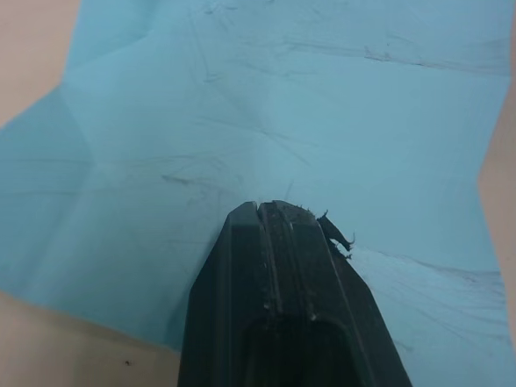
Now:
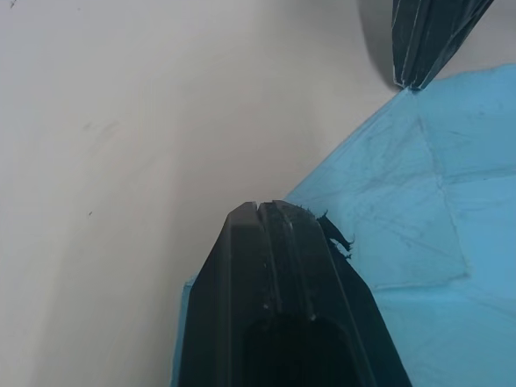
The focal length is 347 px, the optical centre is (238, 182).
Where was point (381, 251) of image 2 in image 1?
[227, 104]
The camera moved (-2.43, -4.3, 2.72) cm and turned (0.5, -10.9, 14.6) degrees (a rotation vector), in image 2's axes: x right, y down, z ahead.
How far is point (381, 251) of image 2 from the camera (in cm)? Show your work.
Match in image 1: (227, 104)
Lens distortion: small
With the camera's turn undone = (227, 104) rotated by (-0.5, 10.9, -14.6) degrees = (274, 104)
Shift in y = 104 - 251 = -147 px
Pixels from centre = 104 - 182 = -78 px
Depth = (focal length * move down - pixels from centre * move ahead) / shift = (347 * (-4.3) - (-78) * 2.72) / (-147) = (-1492.1 - (-212.16)) / (-147) = -1279.94 / (-147) = 8.7 cm
